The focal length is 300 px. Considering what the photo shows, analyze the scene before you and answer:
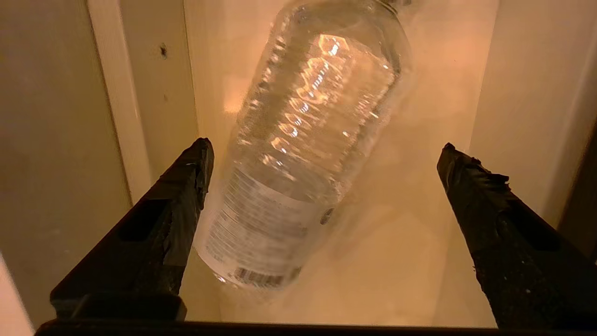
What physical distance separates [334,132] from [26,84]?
0.367 ft

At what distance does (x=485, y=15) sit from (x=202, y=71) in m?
0.16

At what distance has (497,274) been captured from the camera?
83 mm

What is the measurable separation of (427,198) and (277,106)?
0.448 ft

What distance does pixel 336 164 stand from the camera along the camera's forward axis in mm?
145

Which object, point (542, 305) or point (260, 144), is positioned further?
point (260, 144)

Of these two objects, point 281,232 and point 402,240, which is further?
point 402,240

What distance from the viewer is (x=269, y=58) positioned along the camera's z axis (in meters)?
0.14

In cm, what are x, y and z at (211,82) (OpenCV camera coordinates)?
(-5.4, -5.3, 17.9)

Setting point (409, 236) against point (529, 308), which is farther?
point (409, 236)

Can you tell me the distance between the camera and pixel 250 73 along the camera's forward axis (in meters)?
0.18

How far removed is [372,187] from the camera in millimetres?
213

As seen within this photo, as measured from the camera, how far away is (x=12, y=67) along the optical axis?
0.282ft

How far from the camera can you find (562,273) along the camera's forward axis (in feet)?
0.22

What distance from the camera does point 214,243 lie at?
14.9 centimetres

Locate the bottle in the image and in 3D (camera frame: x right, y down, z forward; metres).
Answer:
(302, 139), at (0.001, -0.014, 0.139)

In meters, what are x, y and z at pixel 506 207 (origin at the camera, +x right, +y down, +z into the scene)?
(0.060, 0.011, 0.086)

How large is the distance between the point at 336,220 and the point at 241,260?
3.78 inches
